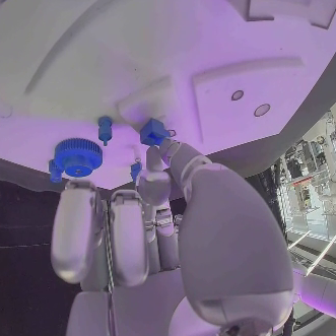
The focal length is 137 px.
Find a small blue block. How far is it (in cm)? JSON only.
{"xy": [153, 131], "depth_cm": 12.0}
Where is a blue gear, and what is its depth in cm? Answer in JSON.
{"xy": [77, 157], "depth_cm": 12.8}
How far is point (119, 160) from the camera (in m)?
0.195
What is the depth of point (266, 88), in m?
0.106
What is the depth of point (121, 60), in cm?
7.0
